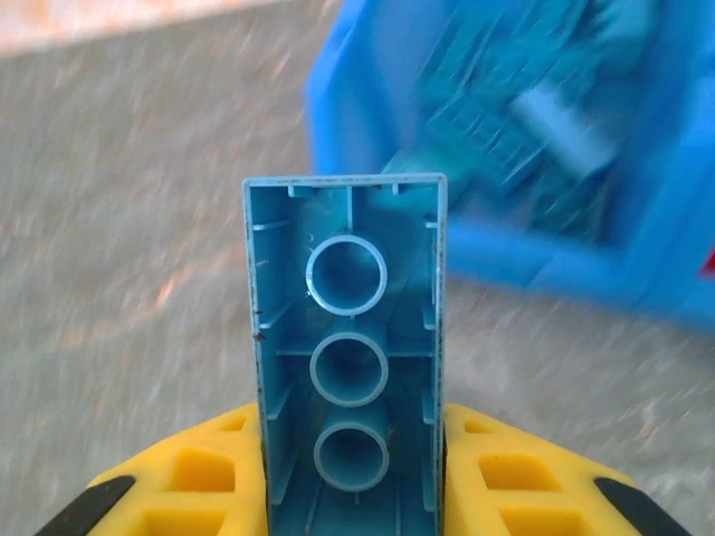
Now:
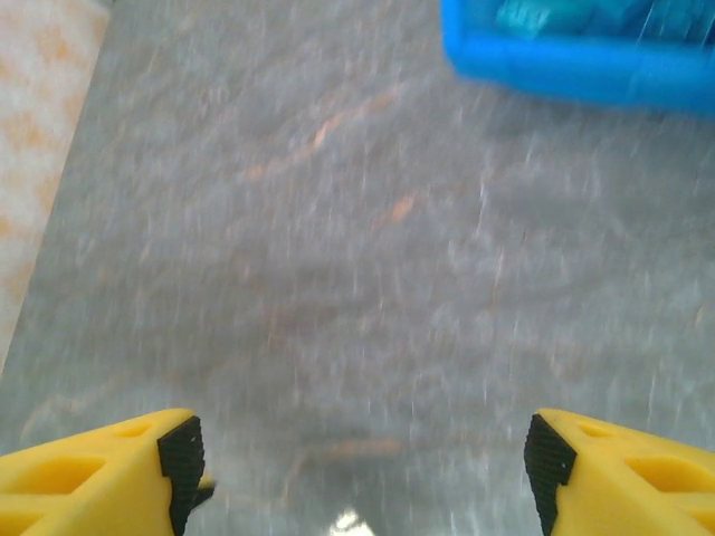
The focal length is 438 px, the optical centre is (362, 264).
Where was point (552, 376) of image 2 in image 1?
out of view
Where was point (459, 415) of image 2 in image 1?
out of view
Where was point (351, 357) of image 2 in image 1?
out of view
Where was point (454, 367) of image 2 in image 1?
out of view
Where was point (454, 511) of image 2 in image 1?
out of view
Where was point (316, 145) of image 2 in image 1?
[160, 305]
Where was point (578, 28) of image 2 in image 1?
[461, 194]
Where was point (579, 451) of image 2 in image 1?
on the gripper
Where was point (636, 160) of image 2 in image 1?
[539, 344]
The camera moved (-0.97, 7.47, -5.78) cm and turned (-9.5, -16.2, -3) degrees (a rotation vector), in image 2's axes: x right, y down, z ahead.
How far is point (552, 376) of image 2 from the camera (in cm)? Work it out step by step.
Same point in image 1: out of view, so can't triangulate
Depth by eye ≈ 25.4 cm
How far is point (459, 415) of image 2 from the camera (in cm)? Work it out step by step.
Same point in image 1: out of view, so can't triangulate
Depth by eye ≈ 27.5 cm
